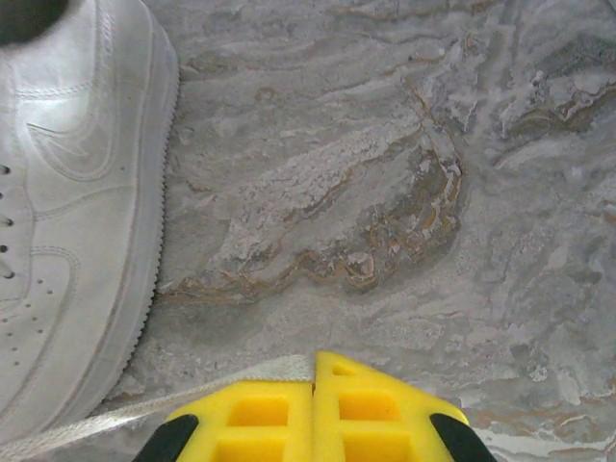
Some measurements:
Query: Does the surface at (76, 307) appear closer to the camera than the surface at (354, 141) in this picture? (Y/N)
Result: Y
Query: Does the surface at (159, 252) appear closer to the camera than the surface at (14, 360) in this picture? (Y/N)
Result: N
Query: Looking at this photo, what's the depth of the surface at (565, 201)? (Unit: cm)
Result: 21.7 centimetres
Query: Less than 10 centimetres from the camera: is that where the surface at (130, 117) is? (Y/N)
Result: N
